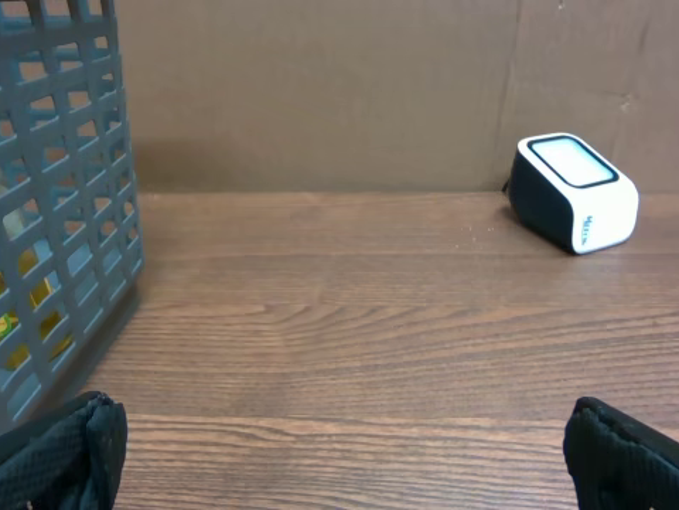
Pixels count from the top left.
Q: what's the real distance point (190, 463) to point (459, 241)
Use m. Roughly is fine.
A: Approx. 0.34 m
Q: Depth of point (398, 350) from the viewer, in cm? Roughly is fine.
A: Approx. 35 cm
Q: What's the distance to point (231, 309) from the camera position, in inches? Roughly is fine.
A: Approx. 16 in
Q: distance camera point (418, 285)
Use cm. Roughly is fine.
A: Approx. 43 cm
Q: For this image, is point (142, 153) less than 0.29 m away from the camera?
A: No
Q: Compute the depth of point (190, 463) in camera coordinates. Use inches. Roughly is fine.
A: Approx. 11 in
